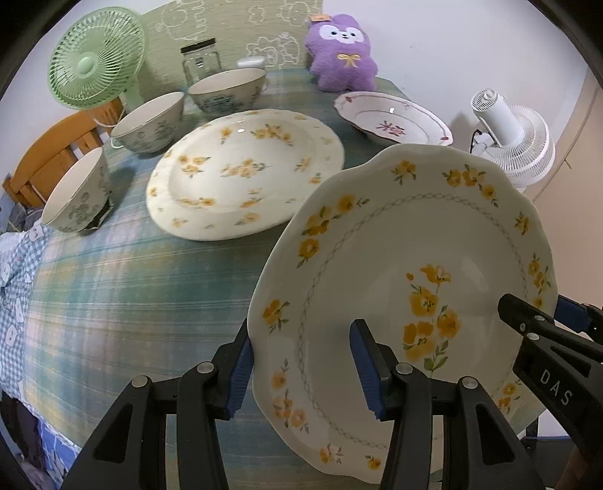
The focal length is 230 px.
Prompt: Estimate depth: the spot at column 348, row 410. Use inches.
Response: ~4.4in.

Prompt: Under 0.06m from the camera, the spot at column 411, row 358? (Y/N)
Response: N.

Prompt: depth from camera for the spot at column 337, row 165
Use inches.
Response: ~7.6in.

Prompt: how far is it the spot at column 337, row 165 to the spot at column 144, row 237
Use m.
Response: ~0.207m.

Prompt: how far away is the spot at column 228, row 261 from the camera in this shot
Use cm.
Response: ~18.7cm.

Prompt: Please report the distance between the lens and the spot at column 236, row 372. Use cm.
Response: ~7.8cm.

